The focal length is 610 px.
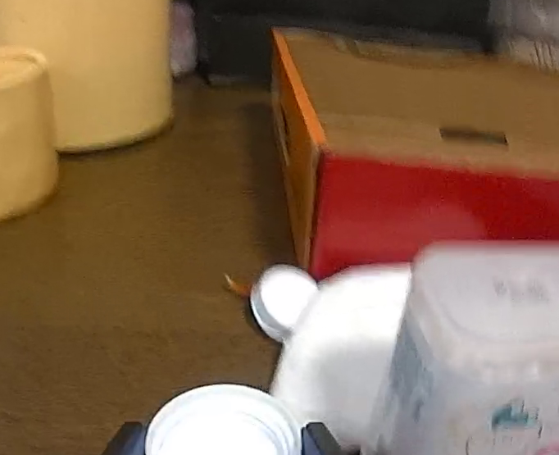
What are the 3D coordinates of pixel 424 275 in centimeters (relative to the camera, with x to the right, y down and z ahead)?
(3.4, 1.1, 14.0)

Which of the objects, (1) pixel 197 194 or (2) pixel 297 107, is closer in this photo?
(2) pixel 297 107

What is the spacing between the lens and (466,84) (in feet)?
1.458

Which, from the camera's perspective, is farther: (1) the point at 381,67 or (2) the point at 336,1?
(2) the point at 336,1

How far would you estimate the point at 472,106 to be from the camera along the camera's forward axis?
45.4cm

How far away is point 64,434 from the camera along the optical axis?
0.608 ft

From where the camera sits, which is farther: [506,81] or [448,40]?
[448,40]

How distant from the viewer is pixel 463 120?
0.459 metres

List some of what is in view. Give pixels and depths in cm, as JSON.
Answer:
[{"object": "red carton", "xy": [510, 195], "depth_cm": 24.1}, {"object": "white canister", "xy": [510, 358], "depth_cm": 12.5}]

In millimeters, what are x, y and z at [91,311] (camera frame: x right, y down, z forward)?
(-79, 34, 245)

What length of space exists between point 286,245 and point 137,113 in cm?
16.2

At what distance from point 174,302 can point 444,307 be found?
14.7cm

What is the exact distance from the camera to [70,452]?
17.9 cm

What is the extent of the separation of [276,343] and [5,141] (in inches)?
6.93

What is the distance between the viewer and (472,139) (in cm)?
46.3

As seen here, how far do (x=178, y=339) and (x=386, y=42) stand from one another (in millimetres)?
390

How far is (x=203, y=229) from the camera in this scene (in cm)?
31.1

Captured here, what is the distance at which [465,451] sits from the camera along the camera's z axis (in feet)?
0.437
